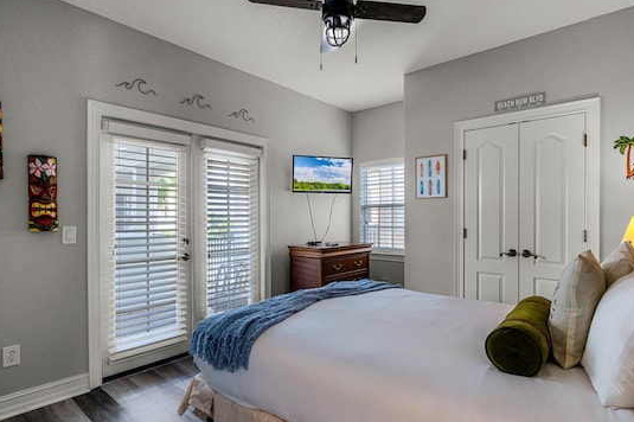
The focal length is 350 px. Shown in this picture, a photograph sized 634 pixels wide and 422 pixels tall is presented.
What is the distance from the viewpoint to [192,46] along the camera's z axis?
11.0 ft

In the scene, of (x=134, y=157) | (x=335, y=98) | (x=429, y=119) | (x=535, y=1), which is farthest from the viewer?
(x=335, y=98)

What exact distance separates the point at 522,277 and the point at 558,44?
2035mm

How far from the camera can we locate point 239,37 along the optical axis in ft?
10.4

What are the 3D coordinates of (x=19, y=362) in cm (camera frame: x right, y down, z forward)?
(-199, 102, 245)

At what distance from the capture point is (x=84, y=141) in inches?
109

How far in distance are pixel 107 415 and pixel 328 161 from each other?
10.7 ft

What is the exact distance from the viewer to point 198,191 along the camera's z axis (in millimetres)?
3436

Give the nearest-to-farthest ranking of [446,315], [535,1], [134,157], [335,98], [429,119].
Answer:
[446,315] < [535,1] < [134,157] < [429,119] < [335,98]

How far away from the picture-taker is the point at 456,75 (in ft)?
11.5

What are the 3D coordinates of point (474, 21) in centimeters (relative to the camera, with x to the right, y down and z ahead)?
(129, -153, 283)

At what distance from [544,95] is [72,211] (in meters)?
3.92

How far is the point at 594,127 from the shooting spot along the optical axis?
2.74 m

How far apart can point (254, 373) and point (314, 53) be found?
295 centimetres

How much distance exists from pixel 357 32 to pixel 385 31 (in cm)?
24

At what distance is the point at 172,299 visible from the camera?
324cm

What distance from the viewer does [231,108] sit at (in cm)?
377

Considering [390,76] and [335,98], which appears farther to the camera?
[335,98]

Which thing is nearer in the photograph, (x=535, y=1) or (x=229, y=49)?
(x=535, y=1)

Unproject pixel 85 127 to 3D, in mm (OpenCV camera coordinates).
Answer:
(-1735, -627, 2772)

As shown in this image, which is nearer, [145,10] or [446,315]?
[446,315]

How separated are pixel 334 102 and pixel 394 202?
5.20 ft

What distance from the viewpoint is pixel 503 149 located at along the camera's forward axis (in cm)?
320
